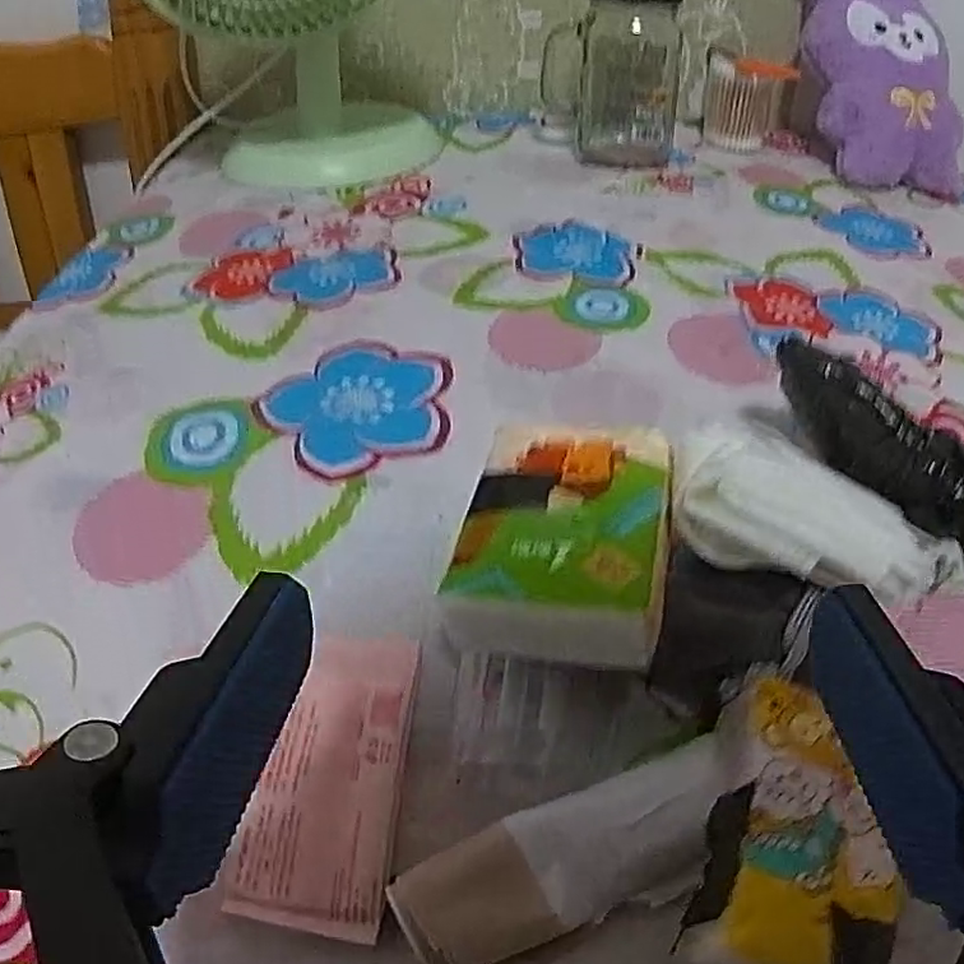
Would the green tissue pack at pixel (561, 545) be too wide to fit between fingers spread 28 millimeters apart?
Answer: Yes
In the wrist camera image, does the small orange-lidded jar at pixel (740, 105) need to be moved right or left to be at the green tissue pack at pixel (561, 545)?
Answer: left
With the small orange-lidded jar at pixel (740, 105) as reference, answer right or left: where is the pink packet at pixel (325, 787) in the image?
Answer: left
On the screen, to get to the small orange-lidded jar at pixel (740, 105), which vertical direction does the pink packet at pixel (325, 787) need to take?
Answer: up
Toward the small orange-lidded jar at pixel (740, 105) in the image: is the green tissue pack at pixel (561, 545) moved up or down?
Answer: up
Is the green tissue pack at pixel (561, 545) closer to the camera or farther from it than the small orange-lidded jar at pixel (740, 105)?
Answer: closer
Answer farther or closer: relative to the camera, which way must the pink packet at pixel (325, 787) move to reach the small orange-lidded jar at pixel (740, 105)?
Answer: farther
